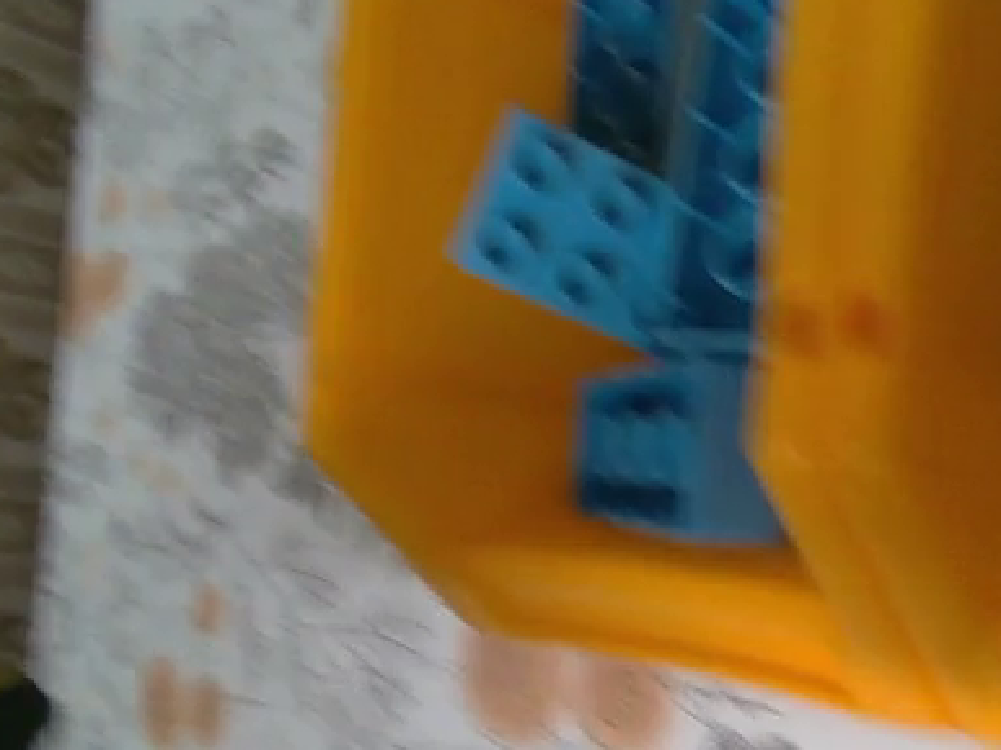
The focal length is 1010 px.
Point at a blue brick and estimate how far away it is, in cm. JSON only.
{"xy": [567, 223], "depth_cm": 19.2}
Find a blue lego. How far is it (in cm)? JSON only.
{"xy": [663, 469], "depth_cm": 19.0}
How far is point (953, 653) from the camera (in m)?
0.139
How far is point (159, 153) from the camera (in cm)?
44.4
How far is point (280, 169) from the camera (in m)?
0.371
